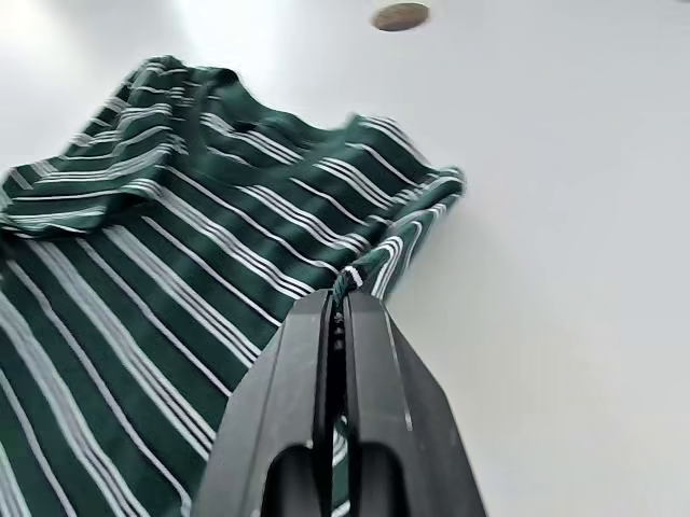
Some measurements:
Find the depth of the spot at (578, 437). (in mm) No need to be exact. Just the number.
Answer:
121
Is the gap between the camera and the spot at (364, 193) smaller than 100 mm? Return a boolean.
Answer:
False
Distance of the spot at (141, 269) relative to the spot at (578, 437) in mm? No need to be exact. Just the number.
Answer:
214
I want to know how far the spot at (651, 479) is from the camera. (in mm) No need to be exact. Just the number.
Answer:
112
How far is the spot at (141, 269) from where the picture was taken in mm? No need to be exact. Just the number.
Answer:
178
What depth would a depth sensor at the camera report for the spot at (96, 336) in mm? No need to be exact. Just the number.
Answer:
160
how far away is the spot at (53, 479) from the spot at (96, 336)
(in mm) No need to be exact. Just the number.
Answer:
61
What is the depth value of the spot at (53, 479) in mm? No need to be exact. Just the number.
Answer:
129
